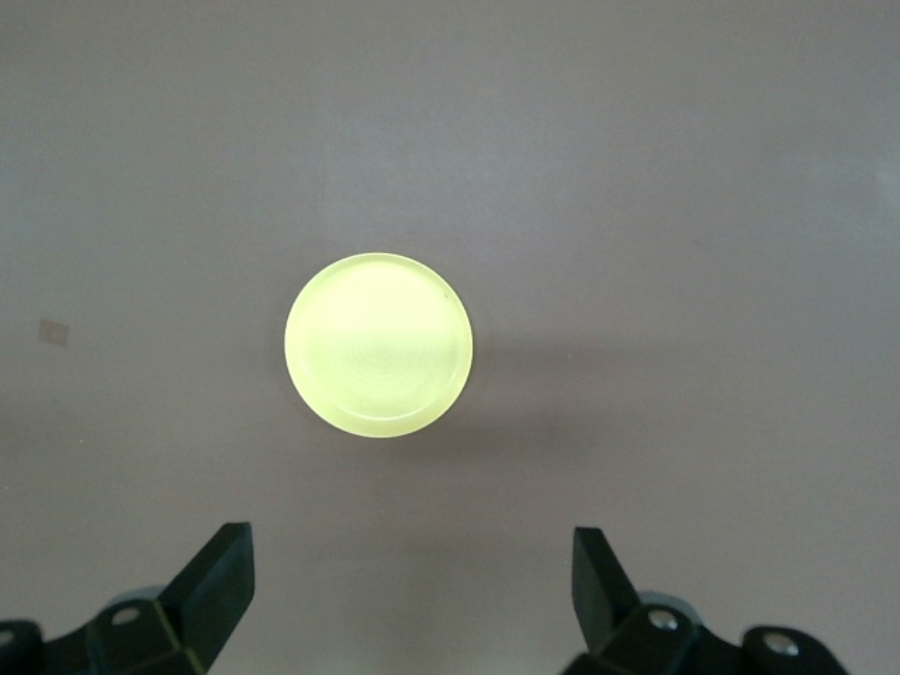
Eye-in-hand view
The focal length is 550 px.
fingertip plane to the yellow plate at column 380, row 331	39 cm
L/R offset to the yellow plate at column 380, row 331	left: 6 cm
